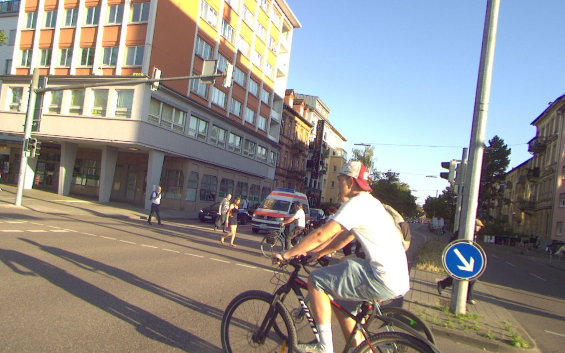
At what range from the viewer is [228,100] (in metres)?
37.1

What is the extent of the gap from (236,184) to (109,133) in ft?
52.7

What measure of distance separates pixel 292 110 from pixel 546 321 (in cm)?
4538

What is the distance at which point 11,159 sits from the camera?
38431mm

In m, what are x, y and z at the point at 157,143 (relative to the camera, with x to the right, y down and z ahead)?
(-8.46, -2.14, 27.11)

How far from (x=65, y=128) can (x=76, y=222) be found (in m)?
15.6

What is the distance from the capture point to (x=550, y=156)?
51822 millimetres

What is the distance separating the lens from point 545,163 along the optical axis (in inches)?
2104

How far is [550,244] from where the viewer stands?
41580 millimetres

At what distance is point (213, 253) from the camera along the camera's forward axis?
10.9 m

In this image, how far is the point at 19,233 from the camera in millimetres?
9386

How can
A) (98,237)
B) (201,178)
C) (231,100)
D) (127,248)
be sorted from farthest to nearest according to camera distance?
(231,100), (201,178), (98,237), (127,248)

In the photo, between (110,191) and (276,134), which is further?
(276,134)

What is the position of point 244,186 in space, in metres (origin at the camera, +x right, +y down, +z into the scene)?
(-4.17, 1.00, 43.21)

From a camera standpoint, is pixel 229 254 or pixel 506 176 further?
pixel 506 176

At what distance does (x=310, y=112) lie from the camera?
62.7m

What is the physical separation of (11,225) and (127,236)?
3.12m

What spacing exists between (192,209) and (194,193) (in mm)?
1239

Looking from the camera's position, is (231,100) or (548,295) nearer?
(548,295)

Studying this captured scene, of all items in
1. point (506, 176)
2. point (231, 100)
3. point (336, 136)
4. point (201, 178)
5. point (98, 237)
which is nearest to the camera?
point (98, 237)

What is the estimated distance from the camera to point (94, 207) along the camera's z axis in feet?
76.1

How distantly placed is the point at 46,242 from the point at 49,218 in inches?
266

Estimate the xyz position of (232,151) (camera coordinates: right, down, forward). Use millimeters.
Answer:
(-4738, -2236, 38276)
